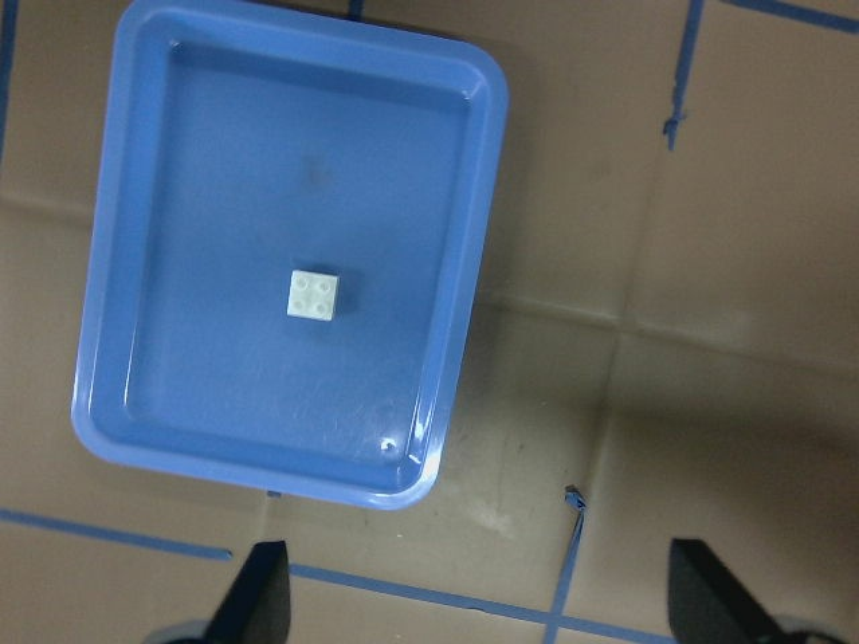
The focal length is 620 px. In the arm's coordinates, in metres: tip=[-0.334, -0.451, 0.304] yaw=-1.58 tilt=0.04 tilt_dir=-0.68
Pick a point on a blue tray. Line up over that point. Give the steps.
Blue tray: pixel (282, 141)
Where the gripper would land: (444, 372)
Offset right in the picture ≈ -0.114 m
Offset up in the picture ≈ 0.167 m
Picture right, in the arm's axes = (cos(yaw), sin(yaw)) = (cos(-1.58), sin(-1.58)) = (-0.009, -1.000)
Picture up, in the arm's axes = (-sin(yaw), cos(yaw)) = (1.000, -0.009)
Move = offset right × picture right + offset up × picture up = -0.114 × (-0.009, -1.000) + 0.167 × (1.000, -0.009) = (0.168, 0.112) m
Goal = tip + move = (-0.334, -0.451) + (0.168, 0.112) = (-0.166, -0.339) m
Distance to move = √(0.168² + 0.112²) = 0.202 m
Lined up before moving (within 0.02 m)? 0.202 ≥ 0.02, so no
